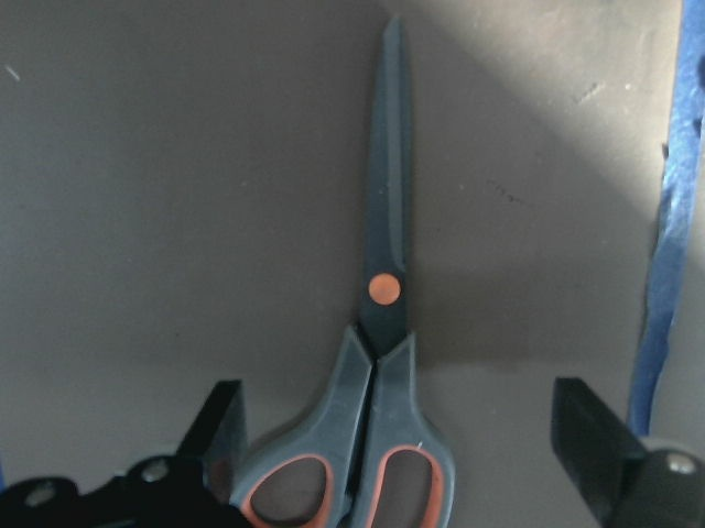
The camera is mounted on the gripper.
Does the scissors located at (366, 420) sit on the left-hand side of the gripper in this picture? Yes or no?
Yes
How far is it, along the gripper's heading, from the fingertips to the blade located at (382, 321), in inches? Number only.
0.4
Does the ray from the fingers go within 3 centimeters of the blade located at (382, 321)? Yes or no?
Yes
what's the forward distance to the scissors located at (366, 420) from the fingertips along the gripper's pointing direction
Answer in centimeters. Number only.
1.2
